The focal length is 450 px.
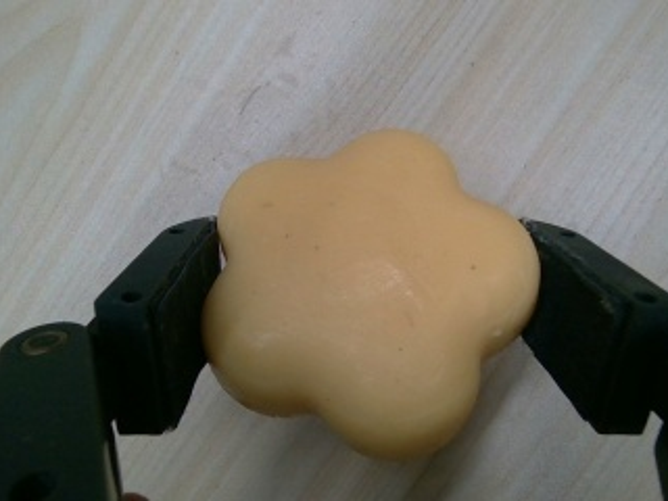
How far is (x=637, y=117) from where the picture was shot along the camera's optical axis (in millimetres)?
121

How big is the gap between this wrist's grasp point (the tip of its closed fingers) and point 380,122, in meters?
0.040

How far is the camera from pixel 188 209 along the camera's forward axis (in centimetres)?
12.7

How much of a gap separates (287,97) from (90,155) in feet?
0.194

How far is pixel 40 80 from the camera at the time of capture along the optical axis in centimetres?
13.4

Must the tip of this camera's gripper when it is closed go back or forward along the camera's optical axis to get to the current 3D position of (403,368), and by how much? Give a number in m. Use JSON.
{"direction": "back", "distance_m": 0.042}

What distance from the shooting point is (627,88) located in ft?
0.399

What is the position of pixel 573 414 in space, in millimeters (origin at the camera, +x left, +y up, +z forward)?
(-61, -42, 114)

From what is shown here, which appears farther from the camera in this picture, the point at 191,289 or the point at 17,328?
the point at 17,328

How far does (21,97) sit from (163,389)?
4.46 inches

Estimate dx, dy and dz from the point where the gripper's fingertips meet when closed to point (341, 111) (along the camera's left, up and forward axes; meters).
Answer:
(0.009, 0.041, 0.015)

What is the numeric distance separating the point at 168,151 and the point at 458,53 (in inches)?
3.40

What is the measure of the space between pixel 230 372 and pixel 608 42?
13.0 centimetres

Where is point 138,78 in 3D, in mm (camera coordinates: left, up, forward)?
(57, 50, 132)

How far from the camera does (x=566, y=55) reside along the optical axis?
4.87 inches

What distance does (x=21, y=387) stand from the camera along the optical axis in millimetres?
59

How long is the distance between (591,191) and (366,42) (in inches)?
2.91

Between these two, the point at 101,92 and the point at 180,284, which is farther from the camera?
the point at 101,92

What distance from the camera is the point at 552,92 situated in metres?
0.123

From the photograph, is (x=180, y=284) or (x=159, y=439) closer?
(x=180, y=284)

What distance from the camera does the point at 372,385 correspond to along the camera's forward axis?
69 mm

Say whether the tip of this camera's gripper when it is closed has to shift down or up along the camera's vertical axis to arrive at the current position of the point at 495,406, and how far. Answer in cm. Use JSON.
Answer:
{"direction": "down", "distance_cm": 3.8}

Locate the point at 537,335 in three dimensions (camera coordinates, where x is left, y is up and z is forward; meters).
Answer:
(-0.041, -0.017, 0.090)

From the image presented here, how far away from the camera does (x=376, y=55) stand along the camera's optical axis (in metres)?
0.127

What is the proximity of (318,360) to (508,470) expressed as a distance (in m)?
0.074
